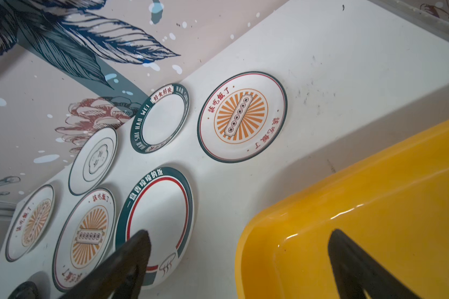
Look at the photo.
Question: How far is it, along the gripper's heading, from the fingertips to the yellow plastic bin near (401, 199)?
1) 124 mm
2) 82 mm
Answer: 2)

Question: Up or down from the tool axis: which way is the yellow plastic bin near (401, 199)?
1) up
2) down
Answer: 2)

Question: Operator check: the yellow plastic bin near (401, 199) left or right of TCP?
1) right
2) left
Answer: 1)

